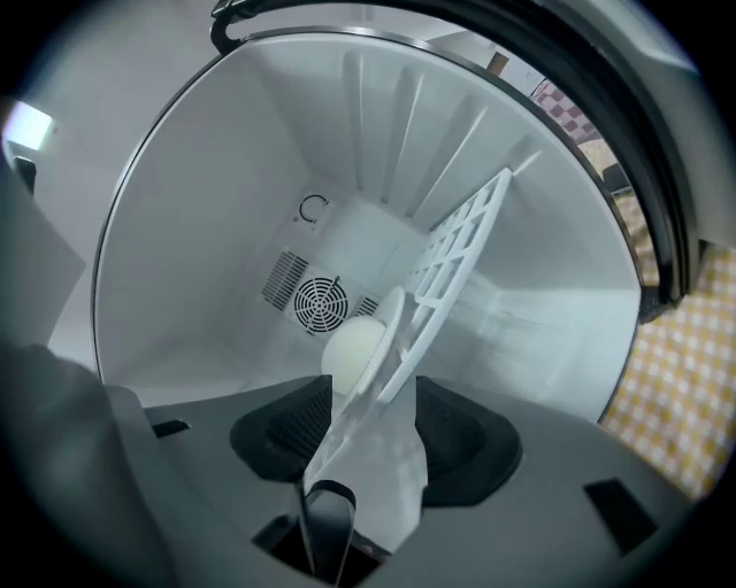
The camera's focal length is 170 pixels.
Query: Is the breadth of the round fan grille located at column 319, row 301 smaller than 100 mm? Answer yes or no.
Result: yes
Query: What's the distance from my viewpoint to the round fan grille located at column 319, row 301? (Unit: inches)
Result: ~10 in
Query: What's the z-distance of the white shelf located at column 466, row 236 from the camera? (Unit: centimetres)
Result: ~11 cm
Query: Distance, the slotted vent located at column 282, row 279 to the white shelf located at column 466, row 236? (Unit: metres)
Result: ~0.25 m
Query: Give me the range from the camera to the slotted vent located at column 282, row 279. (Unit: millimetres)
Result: ~255 mm
